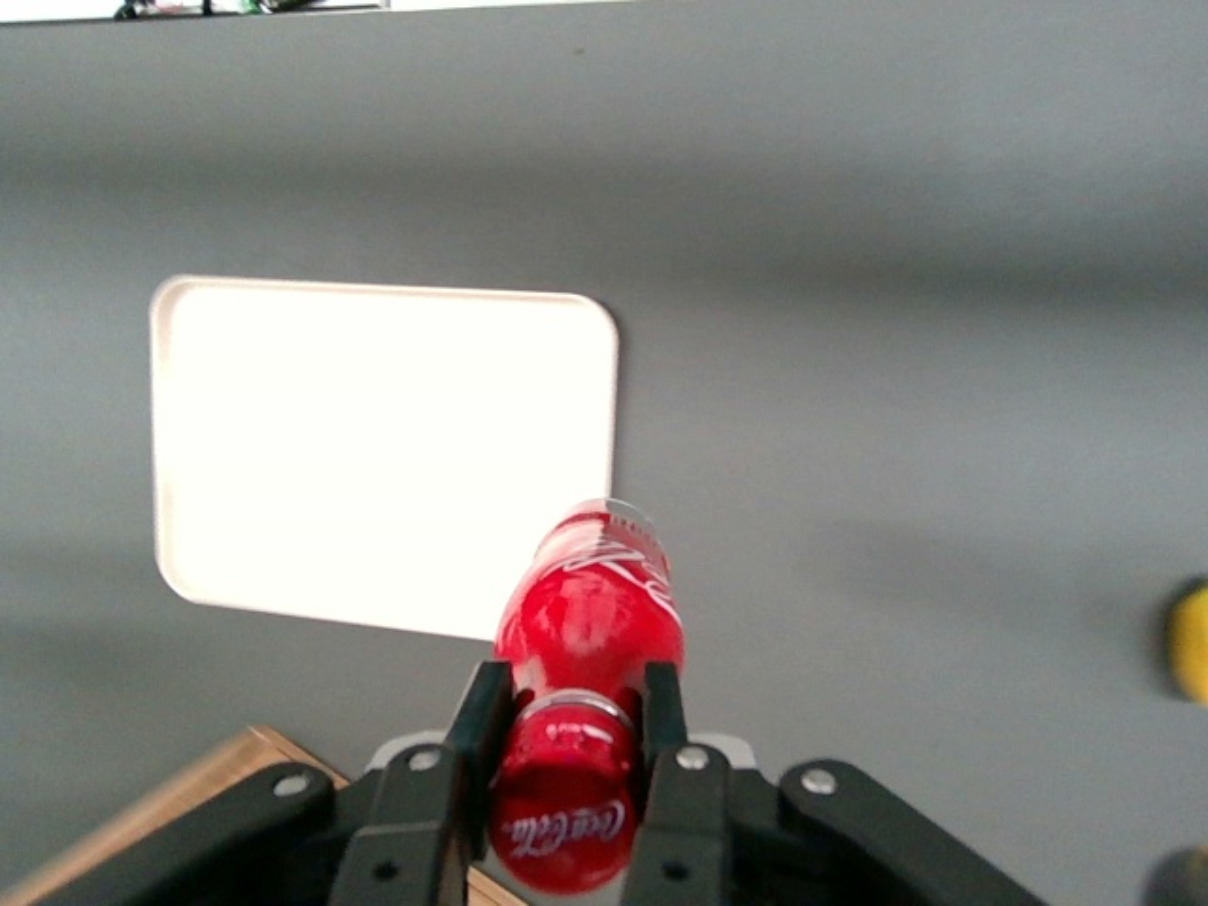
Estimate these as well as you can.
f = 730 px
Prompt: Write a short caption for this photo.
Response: A robotic gripper holds a red Coca-Cola bottle over a grey surface.

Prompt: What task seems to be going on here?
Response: Picking up or moving a bottle, perhaps to place it on the tray

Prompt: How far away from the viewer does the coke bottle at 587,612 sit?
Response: approximately 15.6 centimeters

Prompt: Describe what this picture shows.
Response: A black two-fingered gripper grasps a red Coca-Cola bottle near its cap, with a white rectangular tray on the grey surface beyond it, a wooden object at the lower left and part of something yellow at the right edge.

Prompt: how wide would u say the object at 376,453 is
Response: approximately 26.7 centimeters

